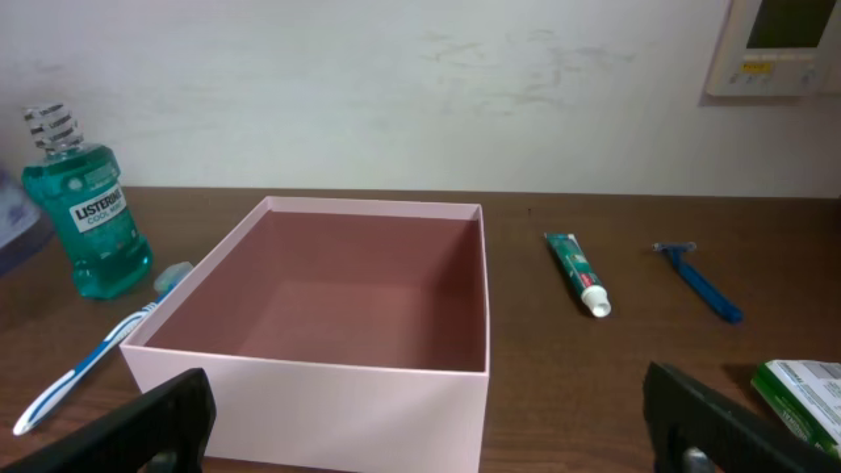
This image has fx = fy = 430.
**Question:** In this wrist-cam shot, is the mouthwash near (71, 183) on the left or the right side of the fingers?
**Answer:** left

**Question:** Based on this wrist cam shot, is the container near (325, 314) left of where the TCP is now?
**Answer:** yes

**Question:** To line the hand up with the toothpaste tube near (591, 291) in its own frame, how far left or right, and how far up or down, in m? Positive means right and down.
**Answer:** (0.155, 0.132)

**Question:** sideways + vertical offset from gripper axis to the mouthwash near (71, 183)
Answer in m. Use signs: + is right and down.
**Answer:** (-0.296, 0.038)

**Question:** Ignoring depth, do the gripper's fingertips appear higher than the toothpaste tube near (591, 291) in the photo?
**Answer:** no

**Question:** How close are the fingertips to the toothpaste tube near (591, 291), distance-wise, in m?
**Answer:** 0.326

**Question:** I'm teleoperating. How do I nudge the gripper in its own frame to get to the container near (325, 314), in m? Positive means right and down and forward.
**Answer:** (-0.084, 0.154, 0.248)

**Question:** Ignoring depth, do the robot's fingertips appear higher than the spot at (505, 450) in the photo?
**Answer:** yes

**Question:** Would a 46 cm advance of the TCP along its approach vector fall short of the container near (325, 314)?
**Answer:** no

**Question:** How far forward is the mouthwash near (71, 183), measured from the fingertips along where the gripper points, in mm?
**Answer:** 272

